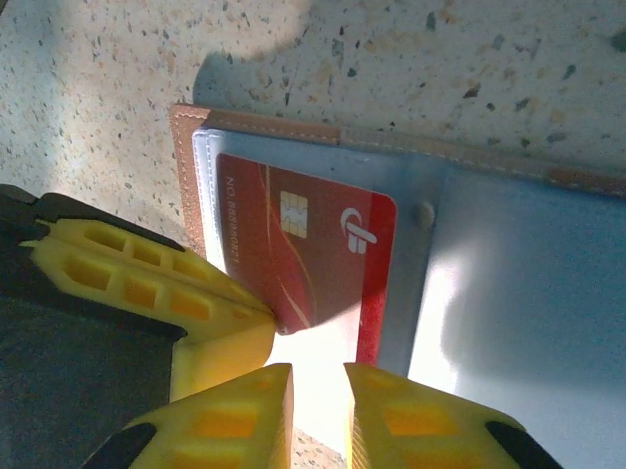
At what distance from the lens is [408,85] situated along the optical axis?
80 millimetres

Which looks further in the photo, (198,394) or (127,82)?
(127,82)

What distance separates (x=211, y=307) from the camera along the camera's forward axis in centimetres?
9.8

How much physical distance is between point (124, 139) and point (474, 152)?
0.124m

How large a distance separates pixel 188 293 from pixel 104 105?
9.1 centimetres

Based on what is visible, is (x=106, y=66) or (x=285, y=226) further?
(x=106, y=66)

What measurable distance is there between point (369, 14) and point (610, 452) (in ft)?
0.323

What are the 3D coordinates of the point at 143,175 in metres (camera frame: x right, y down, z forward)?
(-0.064, -0.022, 0.147)

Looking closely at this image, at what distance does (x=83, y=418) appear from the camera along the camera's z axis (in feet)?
0.255

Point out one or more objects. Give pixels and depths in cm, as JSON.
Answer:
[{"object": "flat card", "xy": [299, 248], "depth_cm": 10.1}]

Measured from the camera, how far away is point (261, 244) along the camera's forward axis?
0.109m

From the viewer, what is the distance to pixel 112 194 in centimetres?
16.6

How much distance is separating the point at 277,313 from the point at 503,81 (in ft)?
0.267

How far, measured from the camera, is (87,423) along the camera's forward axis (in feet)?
0.257

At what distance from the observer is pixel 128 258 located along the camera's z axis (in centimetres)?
9.8

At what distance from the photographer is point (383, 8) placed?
7.8 cm

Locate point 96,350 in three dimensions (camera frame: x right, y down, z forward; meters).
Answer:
(-0.041, 0.022, 0.073)

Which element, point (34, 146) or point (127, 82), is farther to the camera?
point (34, 146)
